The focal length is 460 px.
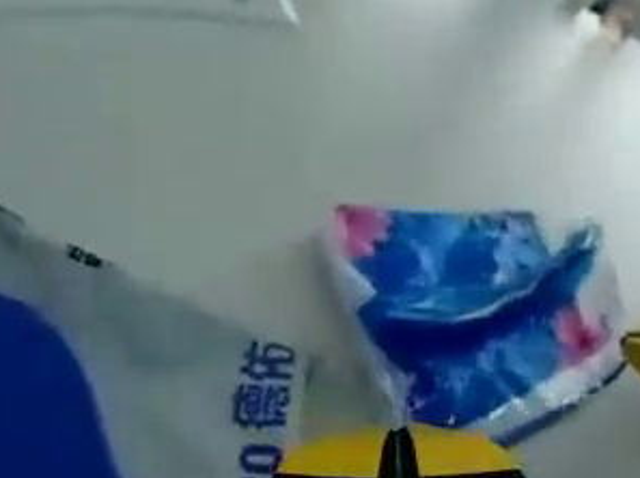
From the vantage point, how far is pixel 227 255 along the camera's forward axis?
0.170 m

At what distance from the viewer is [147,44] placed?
0.235m

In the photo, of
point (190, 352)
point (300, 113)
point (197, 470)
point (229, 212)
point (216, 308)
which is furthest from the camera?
point (300, 113)

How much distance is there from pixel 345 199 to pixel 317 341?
75 mm

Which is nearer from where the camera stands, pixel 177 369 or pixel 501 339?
pixel 177 369

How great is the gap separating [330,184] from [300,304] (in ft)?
0.223

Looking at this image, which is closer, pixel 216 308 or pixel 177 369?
pixel 177 369

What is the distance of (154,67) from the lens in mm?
224

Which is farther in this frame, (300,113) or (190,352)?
(300,113)

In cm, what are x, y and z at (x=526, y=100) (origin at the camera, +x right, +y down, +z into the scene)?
(18.2, -12.5, 36.5)

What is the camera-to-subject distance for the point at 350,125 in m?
0.245

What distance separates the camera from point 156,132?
0.643ft

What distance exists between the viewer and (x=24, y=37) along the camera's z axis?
8.16 inches

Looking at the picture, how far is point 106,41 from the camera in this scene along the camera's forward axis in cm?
22.6

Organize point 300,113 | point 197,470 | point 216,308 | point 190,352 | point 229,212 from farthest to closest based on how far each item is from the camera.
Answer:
point 300,113 > point 229,212 > point 216,308 > point 190,352 > point 197,470

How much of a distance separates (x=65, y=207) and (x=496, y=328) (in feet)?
0.569

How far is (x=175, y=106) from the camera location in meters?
0.210

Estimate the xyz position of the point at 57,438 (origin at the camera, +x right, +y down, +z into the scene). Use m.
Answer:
(-0.073, 0.053, 0.101)

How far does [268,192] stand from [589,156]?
29.8 cm

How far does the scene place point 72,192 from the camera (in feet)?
0.531

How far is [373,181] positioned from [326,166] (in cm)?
2.5

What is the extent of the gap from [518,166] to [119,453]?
0.915 ft

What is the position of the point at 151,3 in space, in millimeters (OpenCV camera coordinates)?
(-118, -156, 265)
